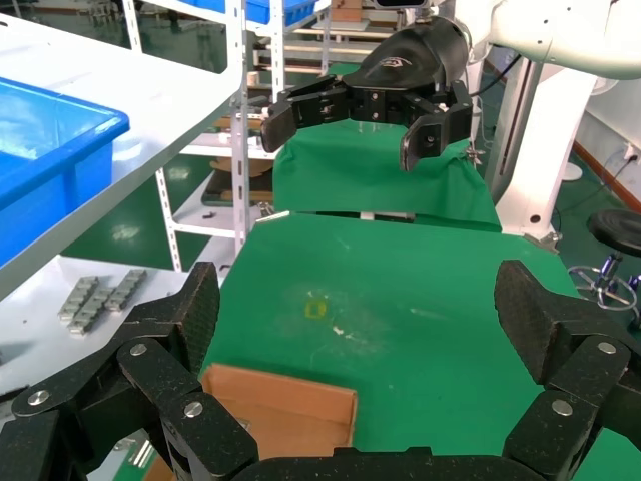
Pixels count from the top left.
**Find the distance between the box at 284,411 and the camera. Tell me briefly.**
Depth: 20.2 inches.

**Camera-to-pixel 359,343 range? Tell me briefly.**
Maybe 24.1 inches.

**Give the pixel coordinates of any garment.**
I don't see any garment in this image.

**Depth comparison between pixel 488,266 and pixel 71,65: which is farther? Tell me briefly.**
Pixel 488,266 is further away.

